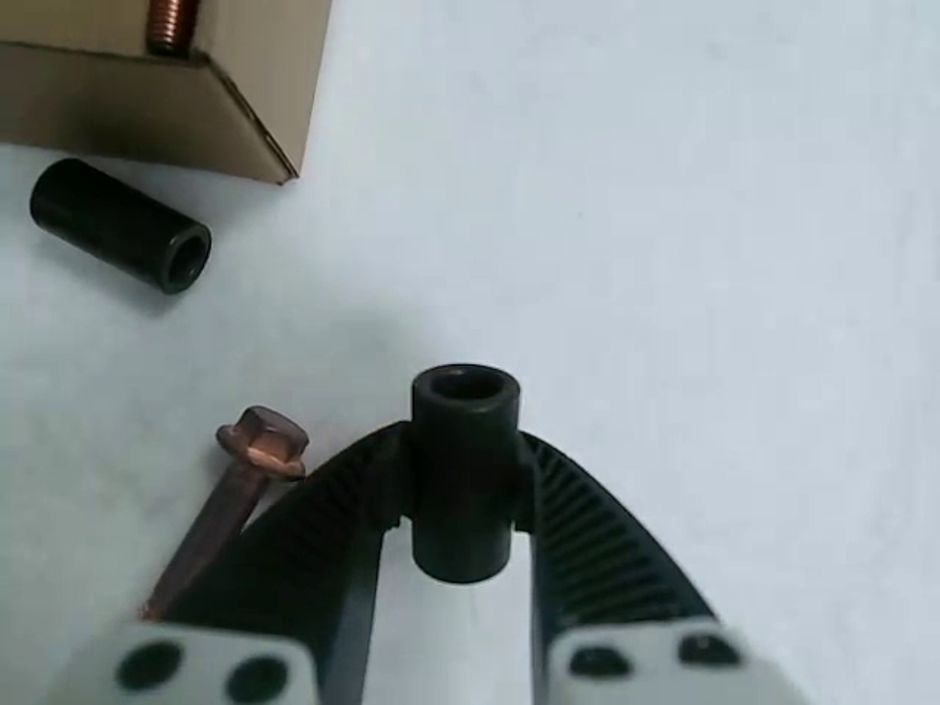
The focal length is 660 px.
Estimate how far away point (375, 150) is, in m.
0.170
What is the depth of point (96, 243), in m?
0.151
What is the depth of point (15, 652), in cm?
15.4
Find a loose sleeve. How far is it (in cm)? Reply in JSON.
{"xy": [121, 223], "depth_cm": 14.9}
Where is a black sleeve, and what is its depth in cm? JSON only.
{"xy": [464, 492], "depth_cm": 12.5}
